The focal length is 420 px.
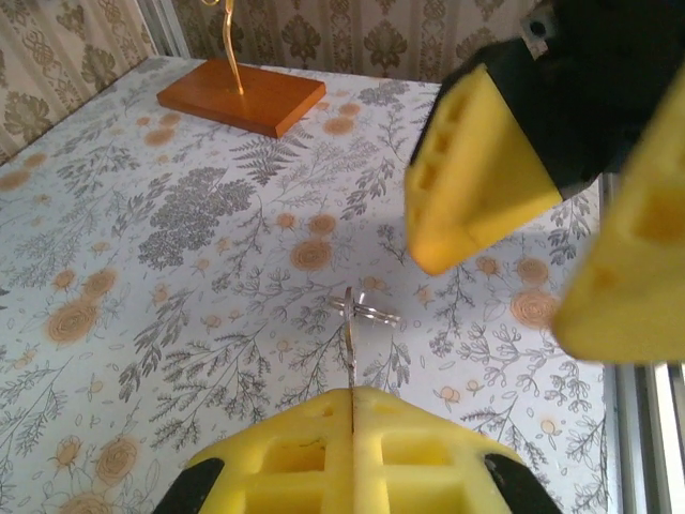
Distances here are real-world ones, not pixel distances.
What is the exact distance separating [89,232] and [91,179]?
0.321 feet

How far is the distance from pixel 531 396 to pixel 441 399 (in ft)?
0.21

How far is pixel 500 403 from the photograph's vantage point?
296mm

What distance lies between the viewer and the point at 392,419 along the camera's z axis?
76mm

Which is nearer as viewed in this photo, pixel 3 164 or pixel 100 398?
pixel 100 398

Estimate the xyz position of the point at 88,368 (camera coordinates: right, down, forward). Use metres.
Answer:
(-0.210, 0.090, 0.336)

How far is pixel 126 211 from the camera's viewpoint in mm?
458

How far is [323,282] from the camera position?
37.7cm

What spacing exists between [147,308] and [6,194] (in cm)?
28.6

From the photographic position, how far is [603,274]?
7.6 centimetres

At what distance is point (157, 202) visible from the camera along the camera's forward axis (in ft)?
1.52

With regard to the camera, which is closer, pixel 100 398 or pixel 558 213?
pixel 100 398

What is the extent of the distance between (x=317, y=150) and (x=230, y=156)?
0.11 metres

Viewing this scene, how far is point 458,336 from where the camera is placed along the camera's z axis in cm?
33.2

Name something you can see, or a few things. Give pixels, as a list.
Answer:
- key (350, 348)

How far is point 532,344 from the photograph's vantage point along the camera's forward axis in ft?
1.06

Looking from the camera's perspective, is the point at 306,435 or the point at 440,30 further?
the point at 440,30

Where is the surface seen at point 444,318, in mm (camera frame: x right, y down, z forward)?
(81, 50, 344)
